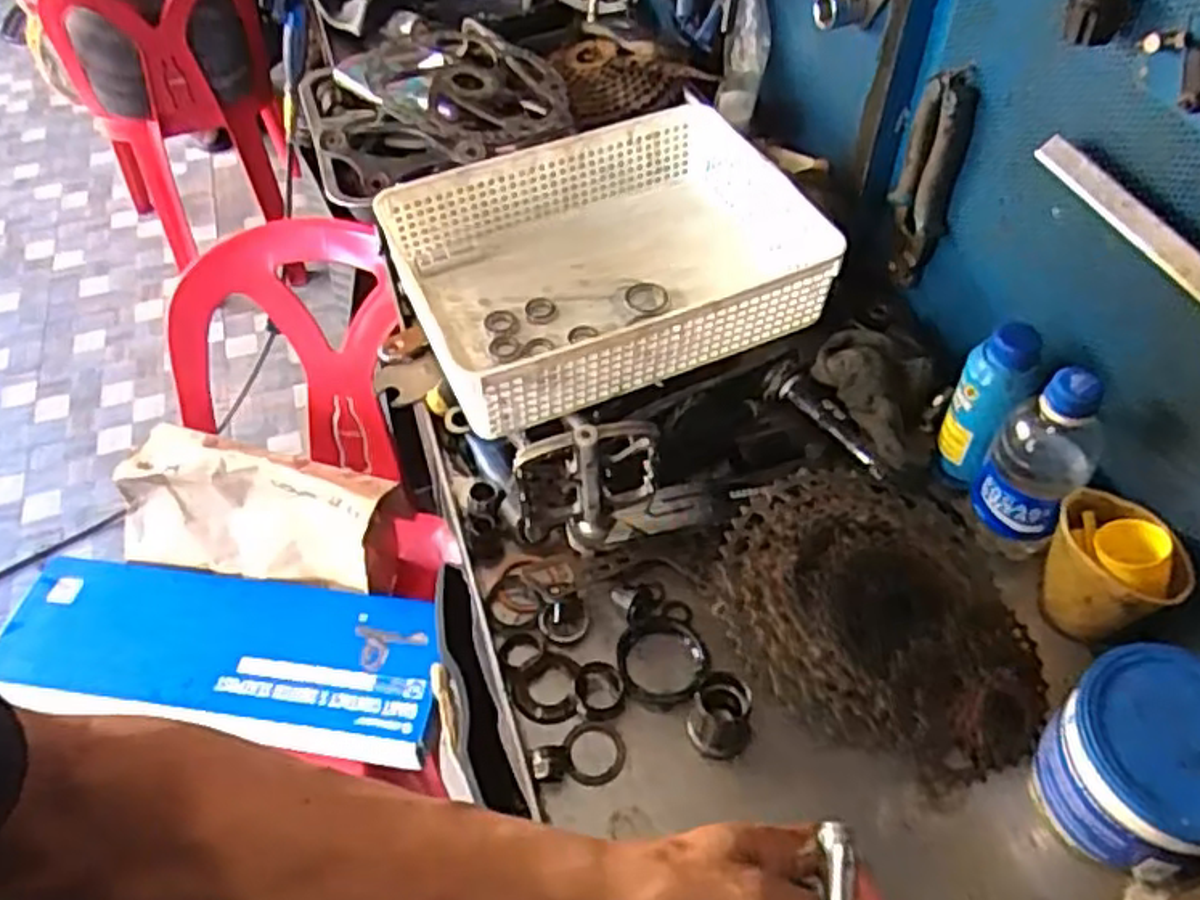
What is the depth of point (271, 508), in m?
1.04
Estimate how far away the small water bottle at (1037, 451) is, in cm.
60.8
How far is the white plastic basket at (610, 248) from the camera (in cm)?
77.2
